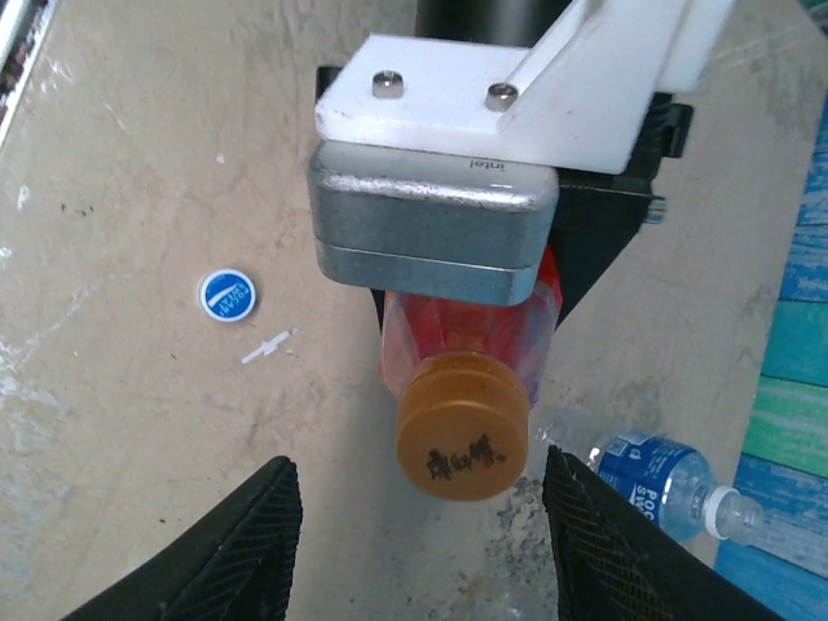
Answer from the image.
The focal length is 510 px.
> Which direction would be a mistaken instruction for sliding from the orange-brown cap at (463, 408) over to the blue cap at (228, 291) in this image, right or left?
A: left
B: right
B
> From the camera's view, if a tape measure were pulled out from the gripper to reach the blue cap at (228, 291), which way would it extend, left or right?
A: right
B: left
B
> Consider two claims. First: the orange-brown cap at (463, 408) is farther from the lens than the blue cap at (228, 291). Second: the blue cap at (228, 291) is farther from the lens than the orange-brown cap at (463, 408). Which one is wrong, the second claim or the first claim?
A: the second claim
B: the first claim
B
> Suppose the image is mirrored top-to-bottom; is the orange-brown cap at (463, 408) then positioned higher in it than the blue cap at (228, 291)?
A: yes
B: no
A
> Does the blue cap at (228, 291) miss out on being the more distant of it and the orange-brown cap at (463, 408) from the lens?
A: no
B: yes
A
